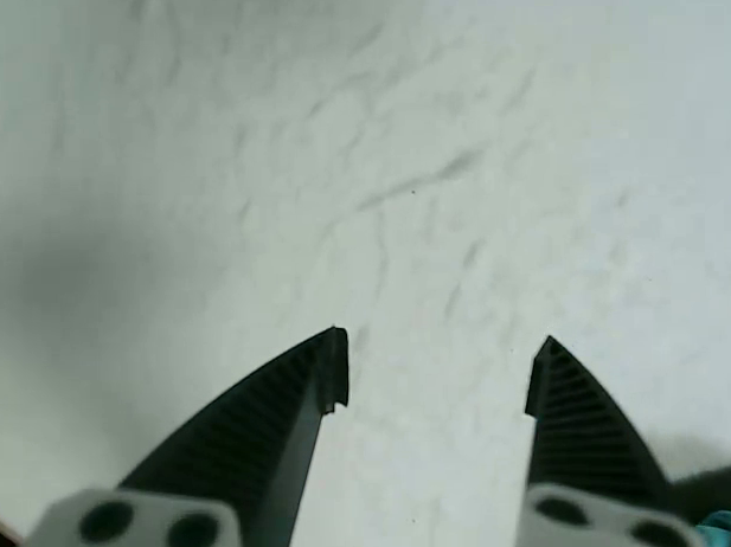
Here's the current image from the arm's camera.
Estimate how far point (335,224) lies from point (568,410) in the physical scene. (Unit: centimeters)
15.1 cm.
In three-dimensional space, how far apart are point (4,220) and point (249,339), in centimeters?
11.2 cm.
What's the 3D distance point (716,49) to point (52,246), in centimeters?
29.6 cm.
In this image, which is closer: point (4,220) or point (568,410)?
Point (568,410).
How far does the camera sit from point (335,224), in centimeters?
23.4 cm.
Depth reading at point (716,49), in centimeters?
22.6 cm.
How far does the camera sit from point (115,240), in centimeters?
23.0 cm.
